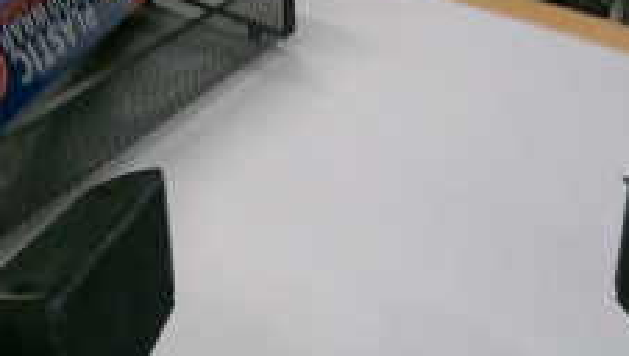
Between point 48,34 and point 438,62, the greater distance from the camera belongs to point 438,62.
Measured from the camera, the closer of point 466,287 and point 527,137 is point 466,287.
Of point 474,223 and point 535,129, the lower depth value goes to point 474,223.
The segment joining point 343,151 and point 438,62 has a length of 10.8 centimetres.
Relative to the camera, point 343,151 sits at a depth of 33.1 centimetres.
